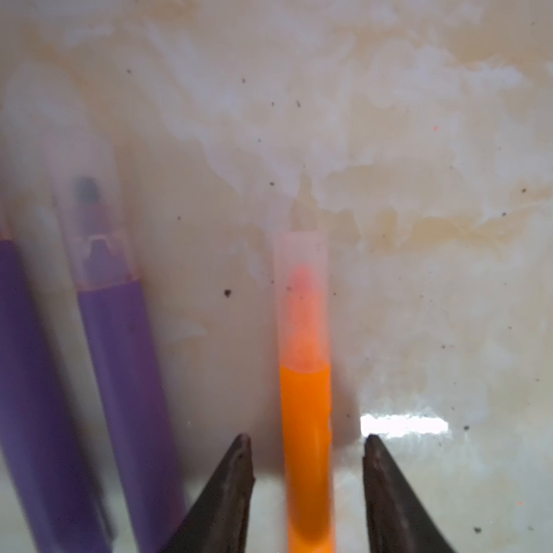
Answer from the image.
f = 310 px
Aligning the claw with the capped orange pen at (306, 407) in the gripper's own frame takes 1 mm right and 17 mm up.
